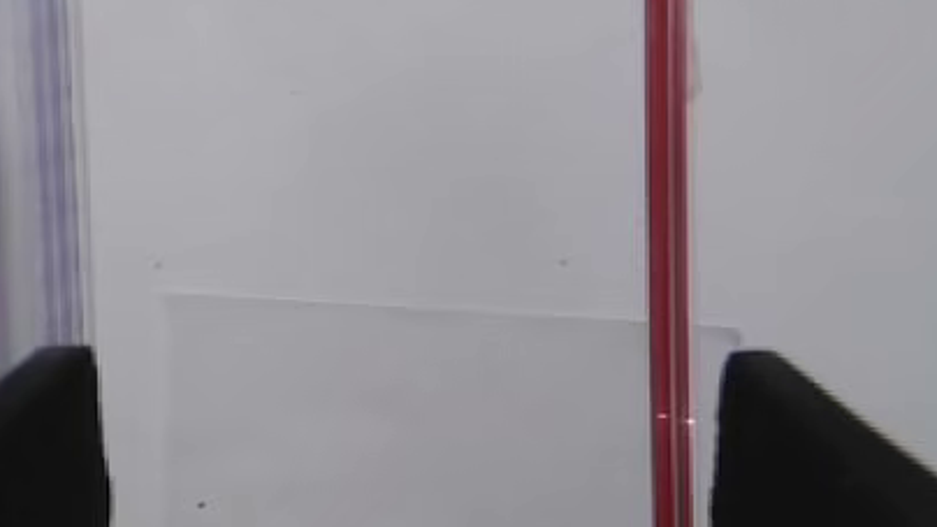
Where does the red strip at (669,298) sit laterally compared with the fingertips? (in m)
Should be 0.070 m to the right.
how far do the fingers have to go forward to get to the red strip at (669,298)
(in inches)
It's 6.6 in.
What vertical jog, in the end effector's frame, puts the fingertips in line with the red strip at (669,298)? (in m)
Move the gripper 0.081 m down.
